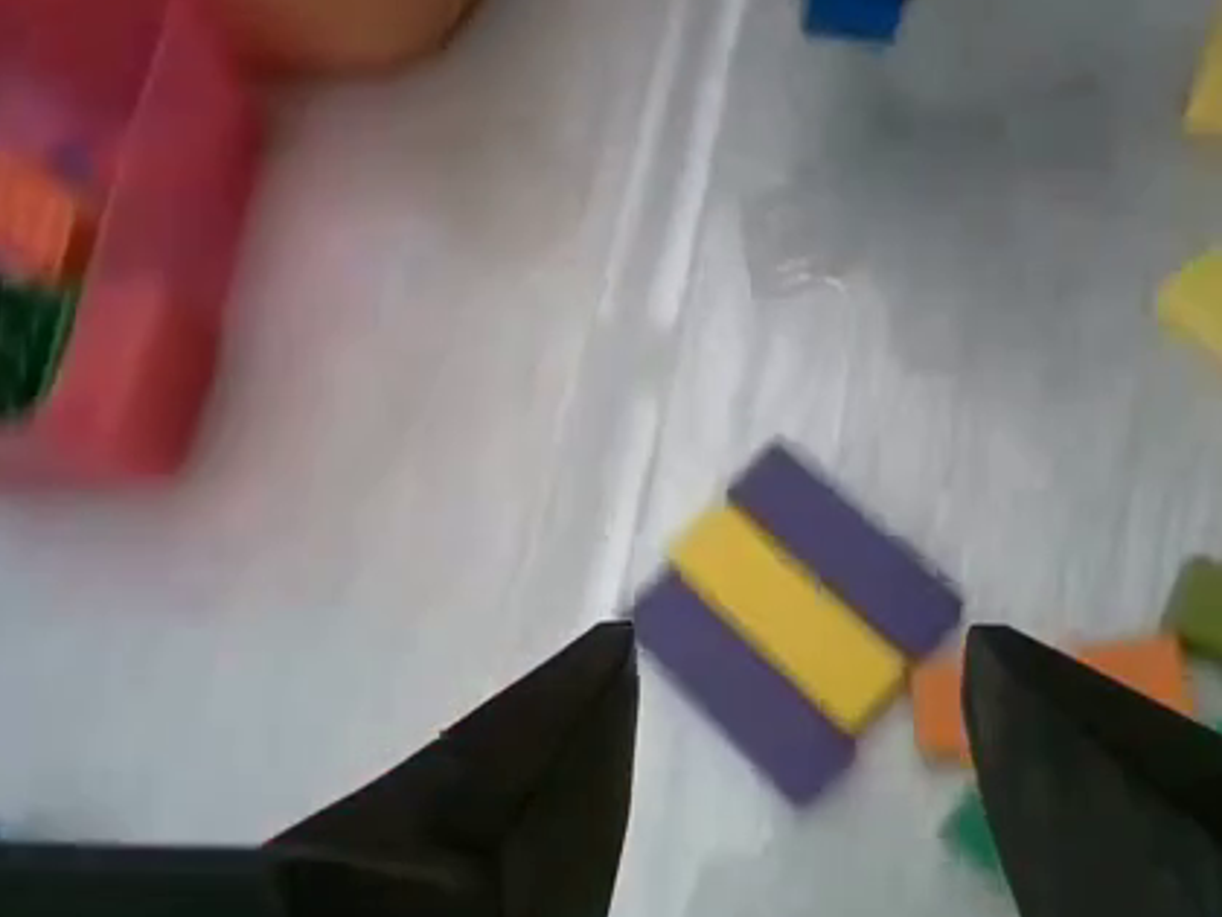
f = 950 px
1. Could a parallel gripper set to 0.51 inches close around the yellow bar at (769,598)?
No
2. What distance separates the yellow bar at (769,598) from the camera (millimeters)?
275 millimeters, roughly.
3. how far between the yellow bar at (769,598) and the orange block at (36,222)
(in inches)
Around 12.2 inches.
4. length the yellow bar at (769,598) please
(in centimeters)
Approximately 7.4 centimeters.
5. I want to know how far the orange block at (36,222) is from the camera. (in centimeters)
Around 35.1 centimeters.
